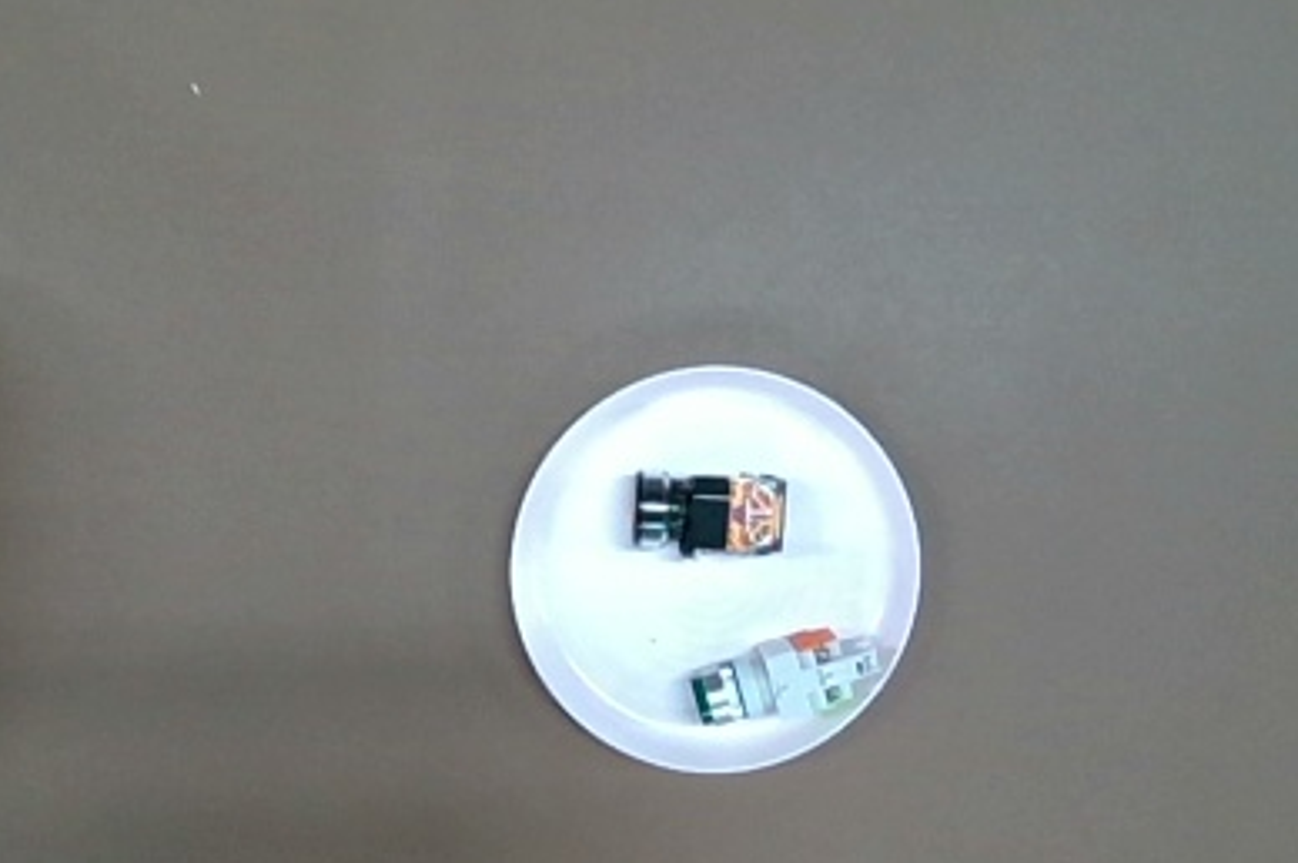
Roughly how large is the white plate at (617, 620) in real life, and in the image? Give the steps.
Actual size: about 18.4 cm
Edges: (513, 570), (918, 570)
Apparent size = 918 - 513 = 405 px
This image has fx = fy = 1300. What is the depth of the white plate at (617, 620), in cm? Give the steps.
Distance = focal length * actual size / apparent size = 1300 * 18.4 / 405 = 59.1 cm
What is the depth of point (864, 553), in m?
0.59
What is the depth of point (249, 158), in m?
0.59
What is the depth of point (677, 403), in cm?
58.6
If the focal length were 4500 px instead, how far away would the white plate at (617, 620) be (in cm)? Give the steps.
Distance = focal length * actual size / apparent size = 4500 * 18.4 / 405 = 204.4 cm
